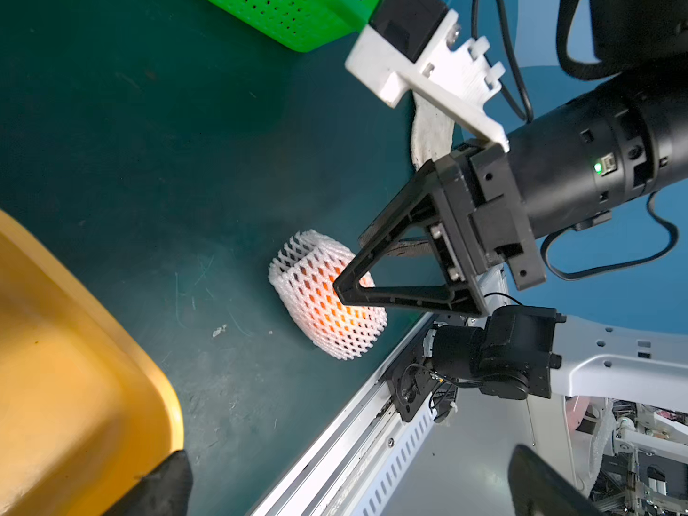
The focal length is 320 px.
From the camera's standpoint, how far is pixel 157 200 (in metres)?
0.205

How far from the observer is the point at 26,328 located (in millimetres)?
158

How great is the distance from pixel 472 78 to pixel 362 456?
32.3cm

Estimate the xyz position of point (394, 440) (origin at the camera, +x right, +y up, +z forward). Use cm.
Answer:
(5.9, -19.7, 35.5)

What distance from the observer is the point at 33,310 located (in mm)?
159

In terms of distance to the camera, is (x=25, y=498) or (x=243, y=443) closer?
(x=25, y=498)

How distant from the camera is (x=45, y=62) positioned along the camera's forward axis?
0.567 feet

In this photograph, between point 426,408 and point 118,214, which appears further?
point 426,408

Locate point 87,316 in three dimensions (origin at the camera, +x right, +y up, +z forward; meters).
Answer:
(-0.106, -0.023, 0.133)

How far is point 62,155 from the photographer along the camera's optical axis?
0.574 ft

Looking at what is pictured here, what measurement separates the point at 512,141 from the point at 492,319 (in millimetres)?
251

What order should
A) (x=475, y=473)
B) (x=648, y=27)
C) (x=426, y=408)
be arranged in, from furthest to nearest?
(x=475, y=473) > (x=426, y=408) > (x=648, y=27)

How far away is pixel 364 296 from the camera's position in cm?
17.7

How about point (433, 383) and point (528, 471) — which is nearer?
point (528, 471)

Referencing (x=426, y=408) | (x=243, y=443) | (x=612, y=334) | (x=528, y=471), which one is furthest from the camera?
(x=426, y=408)

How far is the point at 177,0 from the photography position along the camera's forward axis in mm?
221

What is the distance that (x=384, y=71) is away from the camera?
0.149 m

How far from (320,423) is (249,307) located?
0.126m

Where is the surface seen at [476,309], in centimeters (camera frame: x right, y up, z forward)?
(6.5, -2.4, 15.2)

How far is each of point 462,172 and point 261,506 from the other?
26.7 cm

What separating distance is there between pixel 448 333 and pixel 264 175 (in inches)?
10.93

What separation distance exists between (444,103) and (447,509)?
1.636ft

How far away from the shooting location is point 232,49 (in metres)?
0.247
